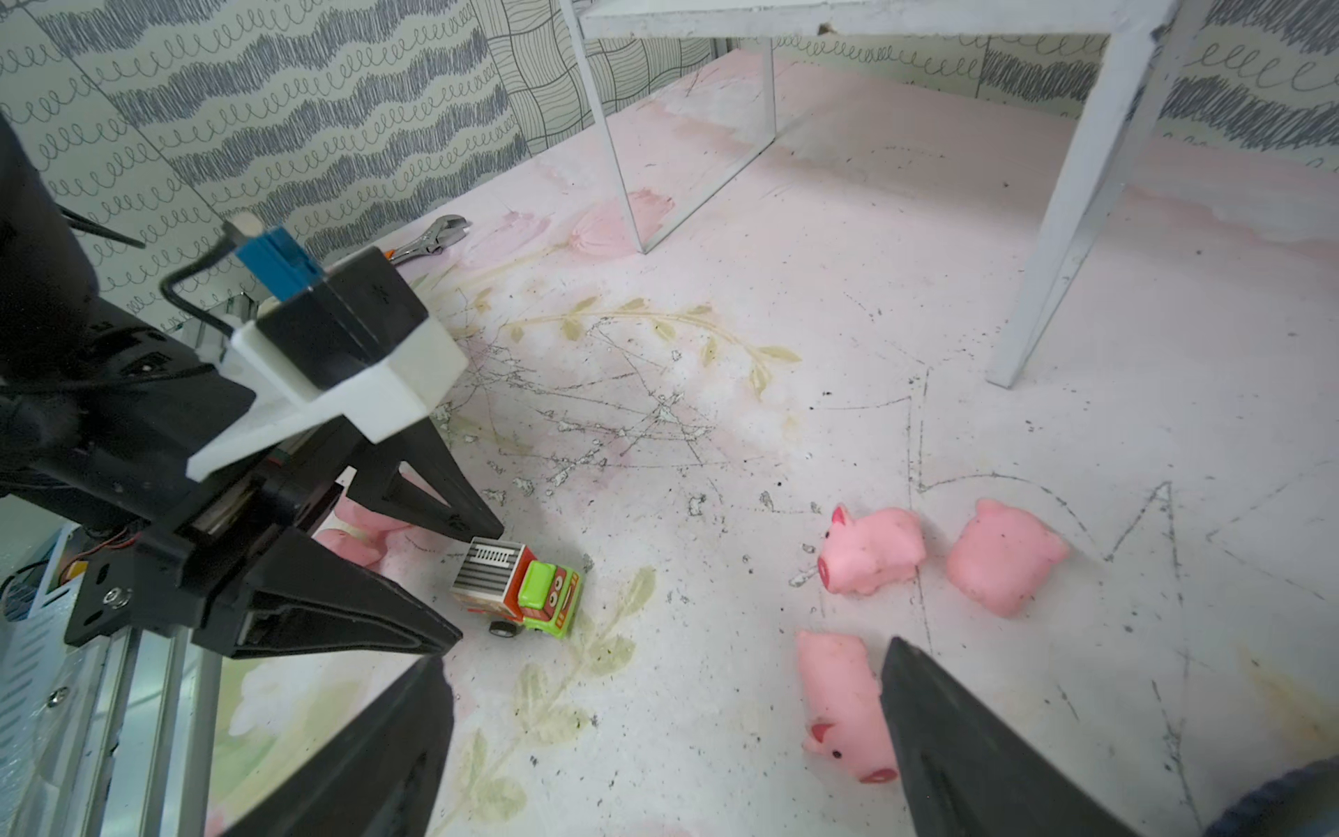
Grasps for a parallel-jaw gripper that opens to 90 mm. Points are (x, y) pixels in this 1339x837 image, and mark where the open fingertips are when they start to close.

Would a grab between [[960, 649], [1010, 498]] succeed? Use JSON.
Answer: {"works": true}

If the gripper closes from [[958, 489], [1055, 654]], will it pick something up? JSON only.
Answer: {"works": true}

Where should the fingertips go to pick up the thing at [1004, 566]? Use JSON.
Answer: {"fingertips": [[980, 474], [1006, 687]]}

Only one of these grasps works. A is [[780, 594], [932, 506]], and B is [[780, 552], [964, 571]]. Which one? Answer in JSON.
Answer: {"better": "A", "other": "blocked"}

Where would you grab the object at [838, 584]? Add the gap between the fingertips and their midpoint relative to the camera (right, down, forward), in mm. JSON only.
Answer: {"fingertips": [[854, 508], [882, 624]], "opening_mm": 50, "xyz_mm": [91, 63, 209]}

